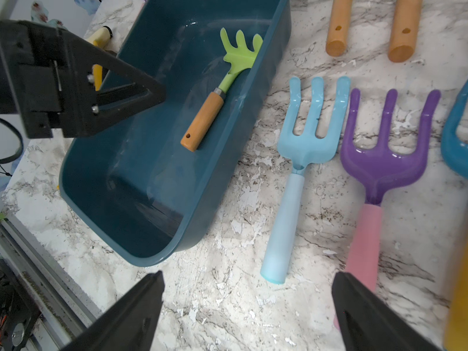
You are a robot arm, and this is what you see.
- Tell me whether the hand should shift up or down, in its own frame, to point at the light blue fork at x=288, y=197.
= down
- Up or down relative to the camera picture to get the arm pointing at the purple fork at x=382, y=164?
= up
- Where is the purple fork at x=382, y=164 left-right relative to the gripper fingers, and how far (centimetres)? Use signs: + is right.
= +13.1
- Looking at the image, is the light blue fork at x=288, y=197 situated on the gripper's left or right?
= right
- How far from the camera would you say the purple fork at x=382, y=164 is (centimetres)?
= 18.6
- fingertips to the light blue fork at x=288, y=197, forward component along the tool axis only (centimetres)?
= 10.8
